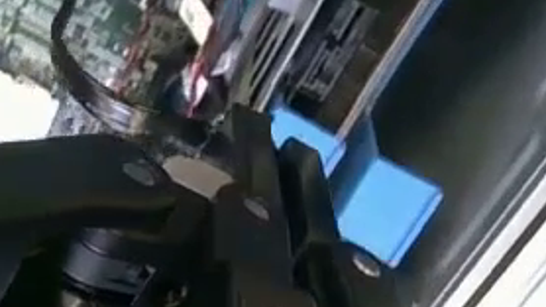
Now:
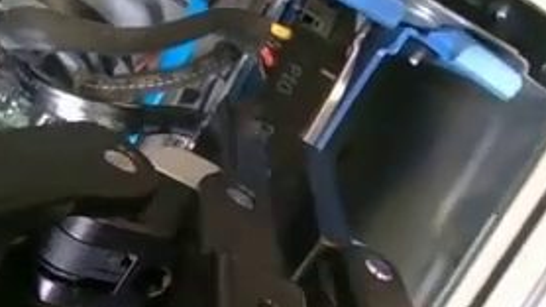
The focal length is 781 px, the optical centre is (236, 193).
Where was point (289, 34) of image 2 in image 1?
out of view
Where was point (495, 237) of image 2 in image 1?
out of view
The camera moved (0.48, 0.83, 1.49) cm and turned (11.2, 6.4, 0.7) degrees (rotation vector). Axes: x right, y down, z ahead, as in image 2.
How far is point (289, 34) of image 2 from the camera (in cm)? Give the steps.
Match in image 1: out of view, so can't triangulate
Depth by eye ≈ 17.7 cm
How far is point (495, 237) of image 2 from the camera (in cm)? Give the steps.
Match in image 1: out of view, so can't triangulate
Depth by eye ≈ 17.9 cm
